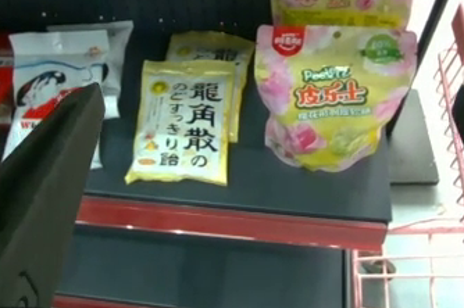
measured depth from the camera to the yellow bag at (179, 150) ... 60.4 cm
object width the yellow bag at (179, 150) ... 12.4 cm
